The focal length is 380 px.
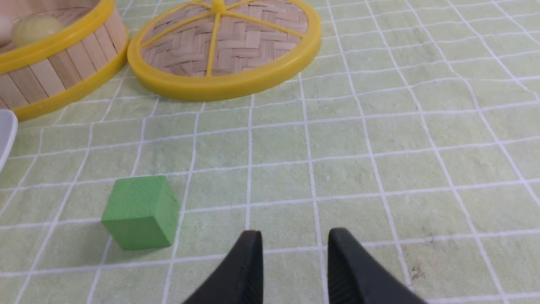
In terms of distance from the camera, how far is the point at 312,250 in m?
0.25

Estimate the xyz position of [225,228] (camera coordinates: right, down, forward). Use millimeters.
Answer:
(-37, 49, 269)

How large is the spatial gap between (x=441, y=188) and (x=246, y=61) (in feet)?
0.74

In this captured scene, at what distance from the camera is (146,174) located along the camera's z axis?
1.041 feet

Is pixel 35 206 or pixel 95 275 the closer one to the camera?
pixel 95 275

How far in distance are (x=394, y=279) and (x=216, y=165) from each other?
243mm

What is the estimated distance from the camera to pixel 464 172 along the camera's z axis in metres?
0.28

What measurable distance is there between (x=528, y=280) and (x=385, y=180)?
10.5 centimetres

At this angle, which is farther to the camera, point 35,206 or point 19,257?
point 35,206

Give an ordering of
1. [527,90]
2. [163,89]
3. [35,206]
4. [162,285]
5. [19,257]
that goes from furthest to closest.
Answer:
[163,89] → [527,90] → [35,206] → [19,257] → [162,285]

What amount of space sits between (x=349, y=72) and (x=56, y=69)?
11.65 inches

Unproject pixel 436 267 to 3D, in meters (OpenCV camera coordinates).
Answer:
(0.094, 0.065, 0.230)

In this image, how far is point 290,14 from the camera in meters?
0.45

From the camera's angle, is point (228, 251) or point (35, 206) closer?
point (228, 251)

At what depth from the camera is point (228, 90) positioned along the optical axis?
37.8cm

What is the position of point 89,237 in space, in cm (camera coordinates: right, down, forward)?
(-13.5, 5.7, 27.7)

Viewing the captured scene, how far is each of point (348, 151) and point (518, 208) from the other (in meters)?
0.12

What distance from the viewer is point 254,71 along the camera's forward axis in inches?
15.09

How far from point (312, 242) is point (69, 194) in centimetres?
20.2

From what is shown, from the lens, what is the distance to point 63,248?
0.27 meters

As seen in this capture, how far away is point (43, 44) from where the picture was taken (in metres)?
0.37

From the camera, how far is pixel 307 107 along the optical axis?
1.164 ft

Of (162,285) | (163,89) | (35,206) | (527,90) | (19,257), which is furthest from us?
(163,89)
